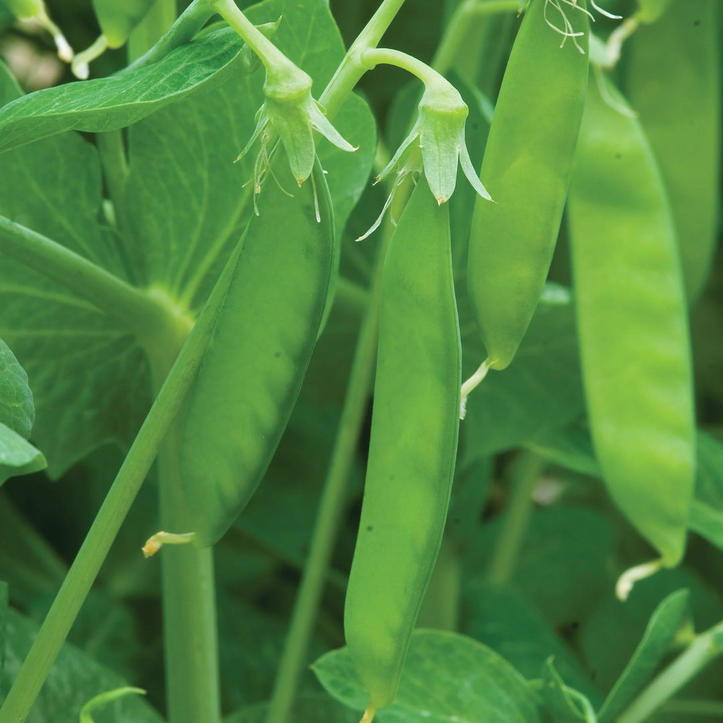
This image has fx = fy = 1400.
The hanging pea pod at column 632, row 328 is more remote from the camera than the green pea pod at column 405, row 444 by 55 millimeters.
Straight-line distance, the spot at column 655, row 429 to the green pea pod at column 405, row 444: 70 millimeters.
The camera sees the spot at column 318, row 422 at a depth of 303 millimeters.
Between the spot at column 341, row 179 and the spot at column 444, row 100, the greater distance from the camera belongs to the spot at column 341, row 179.
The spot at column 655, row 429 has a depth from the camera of 234 millimeters.
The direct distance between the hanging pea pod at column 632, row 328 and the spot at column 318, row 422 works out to 91 millimeters.
